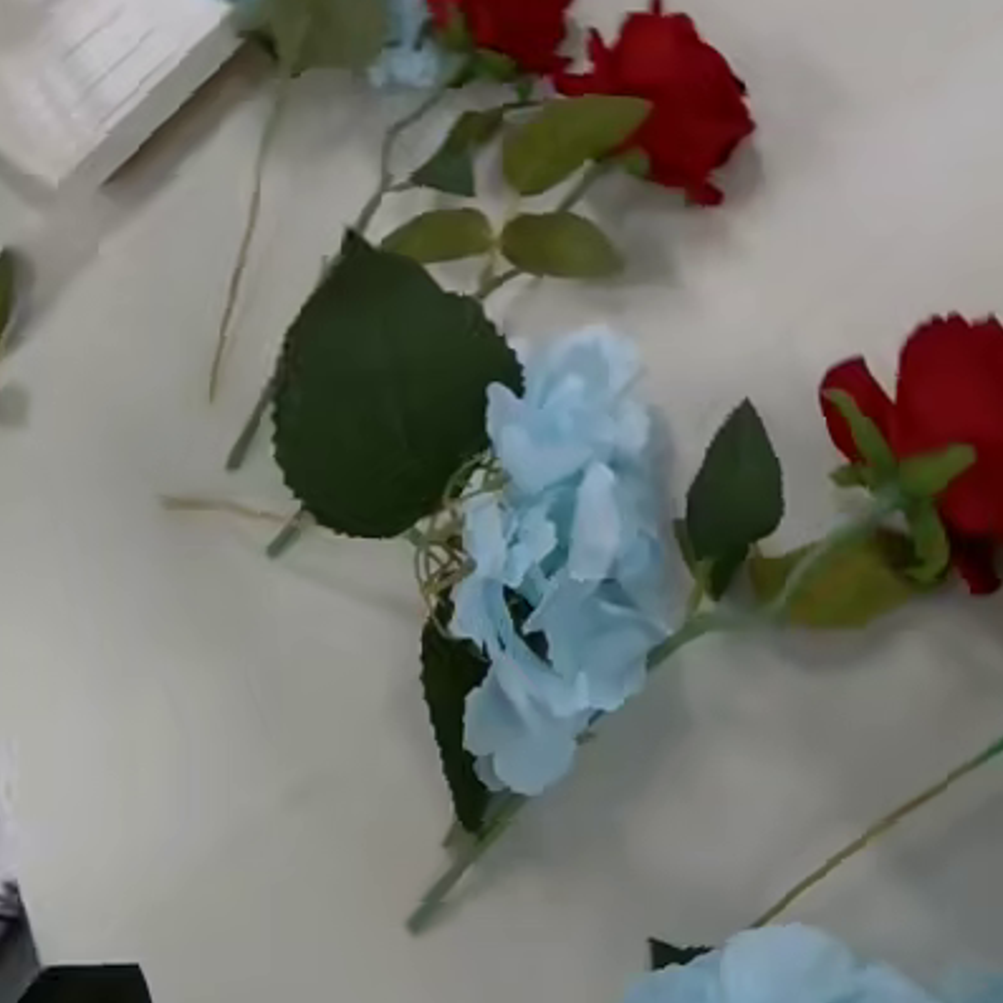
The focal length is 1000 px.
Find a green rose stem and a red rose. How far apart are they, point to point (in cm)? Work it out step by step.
Green rose stem: pixel (698, 625), depth ~ 36.8 cm
Red rose: pixel (698, 107), depth ~ 41.4 cm
Gap across the image ~ 21.1 cm
Depth gap = 41.4 - 36.8 = 4.6 cm
Straight-line distance = sqrt(gap across the image**2 + depth gap**2) = sqrt(21.1**2 + 4.6**2) = 21.6 cm
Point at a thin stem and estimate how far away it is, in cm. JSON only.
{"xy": [286, 84], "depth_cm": 59.3}
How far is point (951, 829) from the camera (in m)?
0.318
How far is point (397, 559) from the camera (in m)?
0.449
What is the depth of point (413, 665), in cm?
42.5
